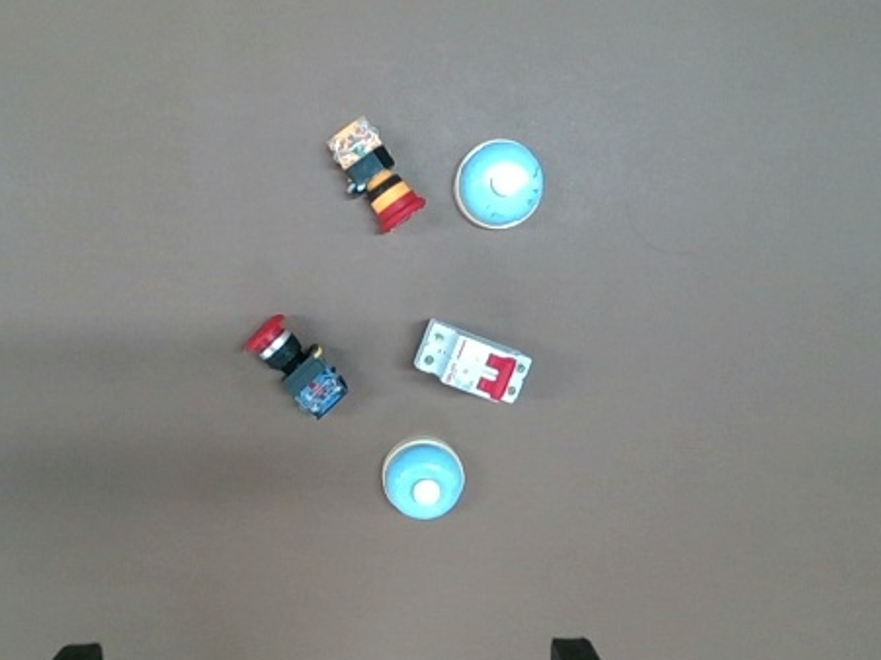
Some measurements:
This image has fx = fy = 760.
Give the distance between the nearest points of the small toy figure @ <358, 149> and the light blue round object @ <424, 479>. ~16.2 centimeters
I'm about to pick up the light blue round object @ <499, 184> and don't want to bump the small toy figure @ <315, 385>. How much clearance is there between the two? ~14.2 centimeters
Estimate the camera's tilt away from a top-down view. ~9°
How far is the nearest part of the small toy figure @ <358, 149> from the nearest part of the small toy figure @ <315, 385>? ~9.6 centimeters
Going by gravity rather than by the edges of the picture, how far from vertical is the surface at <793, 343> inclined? ~90°
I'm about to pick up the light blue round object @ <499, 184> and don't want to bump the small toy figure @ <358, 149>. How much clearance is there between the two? ~2.6 centimeters
